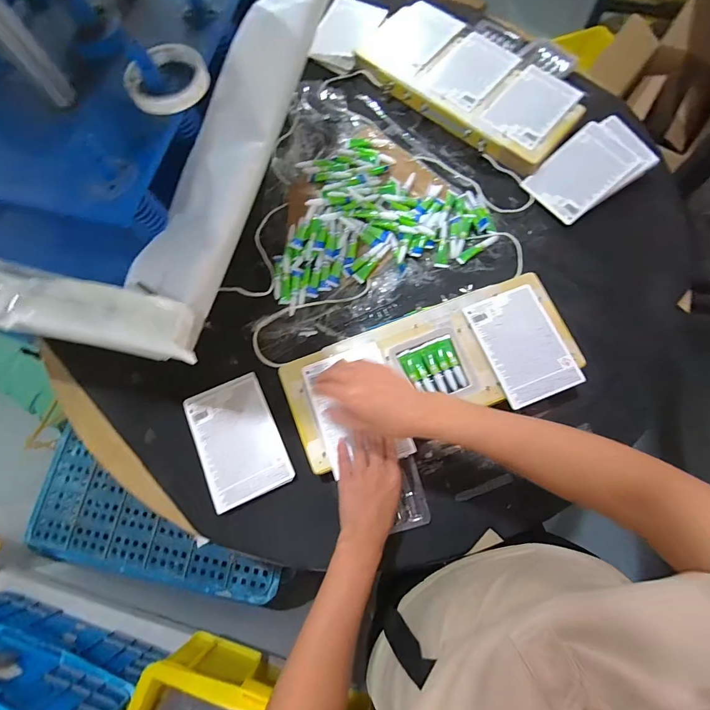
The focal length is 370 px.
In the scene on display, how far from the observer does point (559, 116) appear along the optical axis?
66.8 centimetres

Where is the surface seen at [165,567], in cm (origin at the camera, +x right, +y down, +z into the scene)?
(-41.5, 47.0, 81.0)

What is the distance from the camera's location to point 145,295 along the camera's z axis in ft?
1.458

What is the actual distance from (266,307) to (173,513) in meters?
0.343

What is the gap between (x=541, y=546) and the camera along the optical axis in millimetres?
463

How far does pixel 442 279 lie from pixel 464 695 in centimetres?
54.1

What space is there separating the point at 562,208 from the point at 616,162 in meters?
0.118

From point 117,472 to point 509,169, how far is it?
32.70 inches

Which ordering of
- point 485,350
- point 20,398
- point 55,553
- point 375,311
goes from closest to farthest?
point 485,350, point 375,311, point 55,553, point 20,398

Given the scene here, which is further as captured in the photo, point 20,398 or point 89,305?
point 20,398

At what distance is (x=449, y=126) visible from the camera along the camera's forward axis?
70.4 cm

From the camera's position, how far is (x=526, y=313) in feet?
1.839

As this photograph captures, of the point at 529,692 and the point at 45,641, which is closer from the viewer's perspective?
the point at 529,692

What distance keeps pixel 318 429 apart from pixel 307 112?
620mm

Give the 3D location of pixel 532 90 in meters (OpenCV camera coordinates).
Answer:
(0.324, -0.480, 0.683)

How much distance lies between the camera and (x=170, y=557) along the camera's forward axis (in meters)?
0.817

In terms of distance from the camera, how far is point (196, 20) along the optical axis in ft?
1.660

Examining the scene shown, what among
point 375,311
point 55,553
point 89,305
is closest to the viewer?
point 89,305

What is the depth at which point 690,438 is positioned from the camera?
108.0cm

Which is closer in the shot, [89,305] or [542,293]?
[89,305]

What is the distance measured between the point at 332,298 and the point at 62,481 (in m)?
0.797

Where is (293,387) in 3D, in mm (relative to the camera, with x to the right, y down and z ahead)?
(-90, 49, 544)

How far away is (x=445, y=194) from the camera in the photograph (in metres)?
0.672
